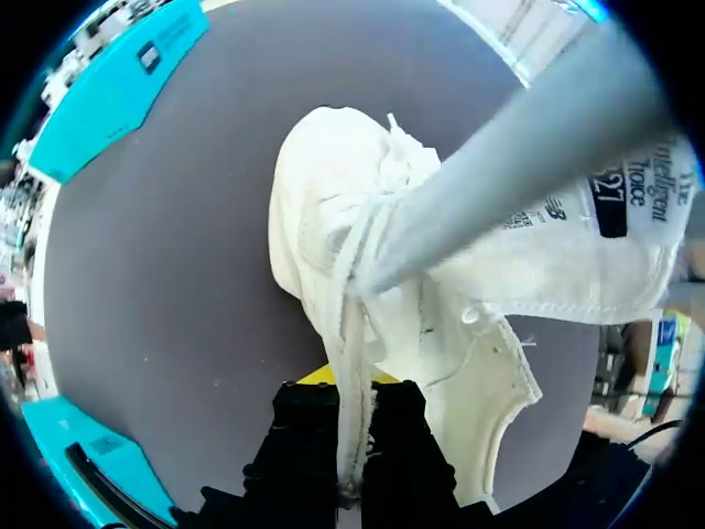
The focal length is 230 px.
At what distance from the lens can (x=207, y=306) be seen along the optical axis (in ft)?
0.521

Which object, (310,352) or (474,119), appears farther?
(474,119)

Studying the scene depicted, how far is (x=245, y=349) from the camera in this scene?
157 millimetres

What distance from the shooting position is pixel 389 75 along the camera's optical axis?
0.206 m

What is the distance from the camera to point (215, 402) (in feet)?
0.485

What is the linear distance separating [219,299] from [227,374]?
6.0 cm

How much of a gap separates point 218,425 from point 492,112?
1.518 feet

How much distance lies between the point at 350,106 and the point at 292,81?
8.4 centimetres

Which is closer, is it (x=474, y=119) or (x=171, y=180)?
(x=171, y=180)

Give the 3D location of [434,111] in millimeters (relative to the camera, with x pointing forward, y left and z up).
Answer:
(201, -93, 174)

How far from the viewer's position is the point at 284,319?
163 mm

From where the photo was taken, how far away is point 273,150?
0.592 ft

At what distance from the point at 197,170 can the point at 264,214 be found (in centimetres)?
9.4

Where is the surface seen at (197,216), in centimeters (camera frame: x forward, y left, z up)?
(16.8, 13.3, 4.7)

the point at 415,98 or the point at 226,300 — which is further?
the point at 415,98

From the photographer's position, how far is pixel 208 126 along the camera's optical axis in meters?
0.181

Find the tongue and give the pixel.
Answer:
(573, 259)

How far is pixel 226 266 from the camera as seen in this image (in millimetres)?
165
